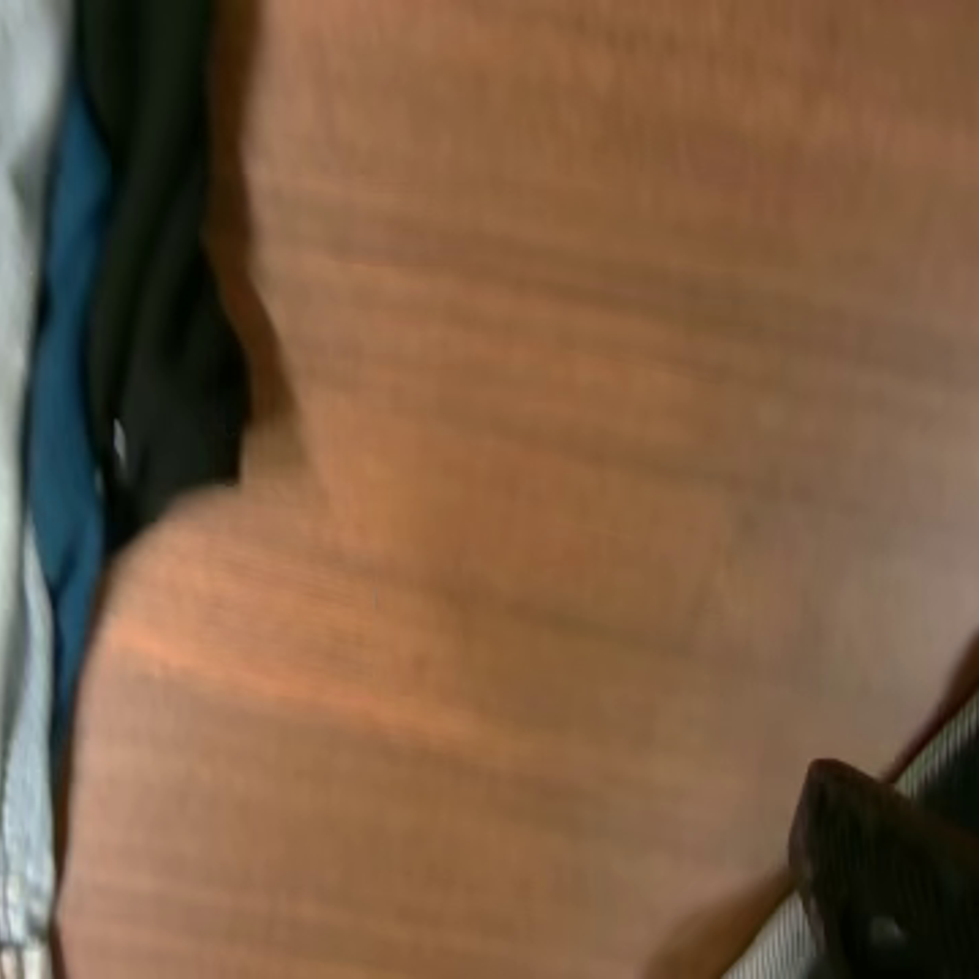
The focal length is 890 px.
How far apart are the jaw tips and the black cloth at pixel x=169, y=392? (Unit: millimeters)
142 millimeters
